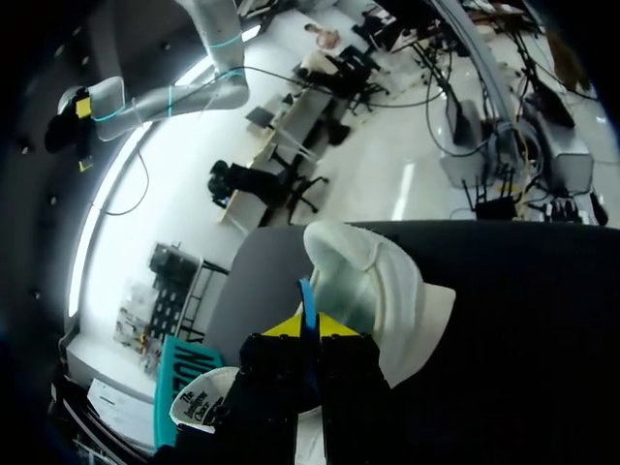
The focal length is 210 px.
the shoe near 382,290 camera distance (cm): 10.2
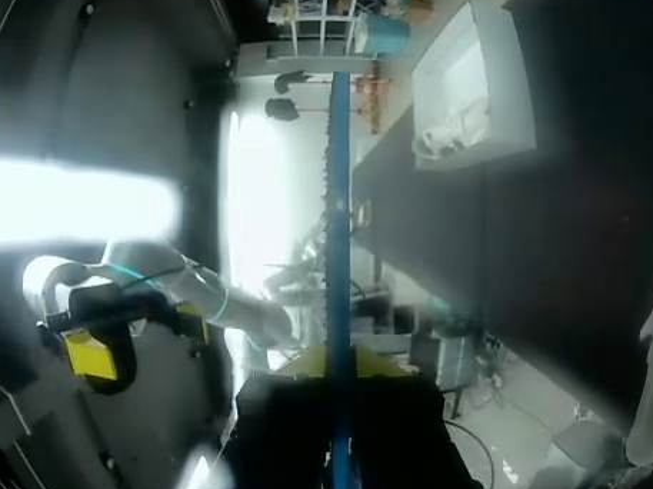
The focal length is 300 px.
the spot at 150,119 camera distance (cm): 324.0
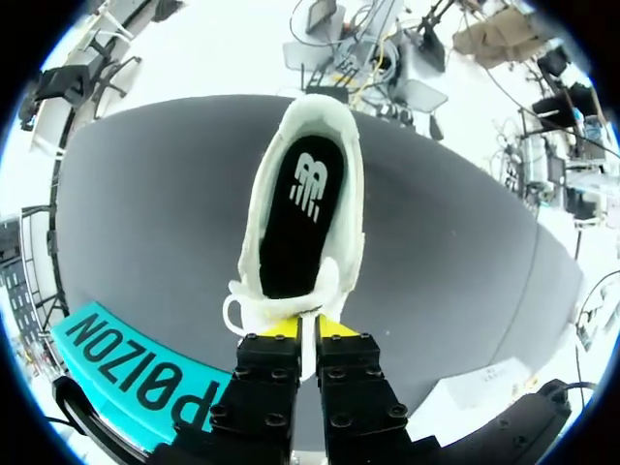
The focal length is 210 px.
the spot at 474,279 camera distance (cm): 24.6
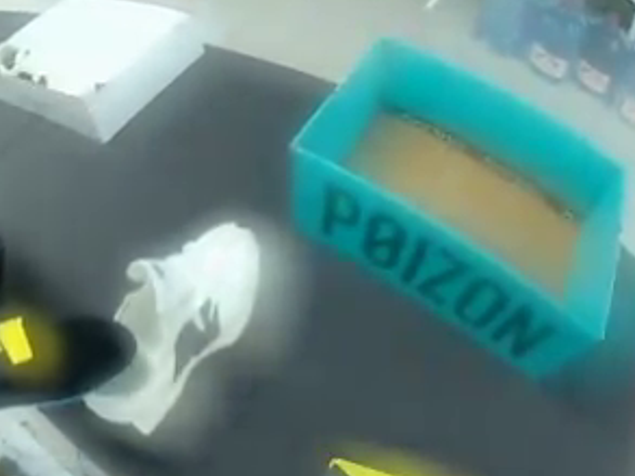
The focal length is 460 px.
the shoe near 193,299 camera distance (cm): 47.2
